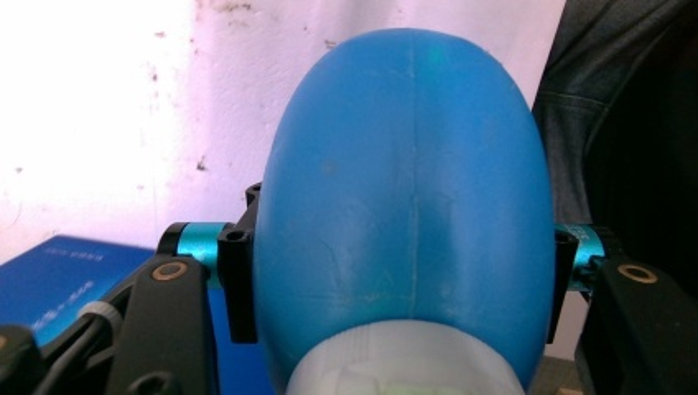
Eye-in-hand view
The depth at point (527, 183) is 71 mm.
From the look of it, the bottle near (404, 180) is 68 mm from the camera.
Measured from the camera, the farther of point (132, 60) and point (157, 234) is point (157, 234).
Between point (390, 188) and point (198, 120), the more distant from the lens is point (198, 120).
